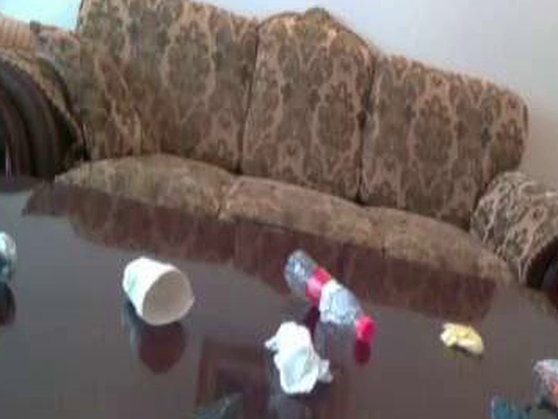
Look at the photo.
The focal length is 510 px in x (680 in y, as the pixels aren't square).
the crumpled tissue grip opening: 6.0 cm
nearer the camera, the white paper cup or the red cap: the white paper cup
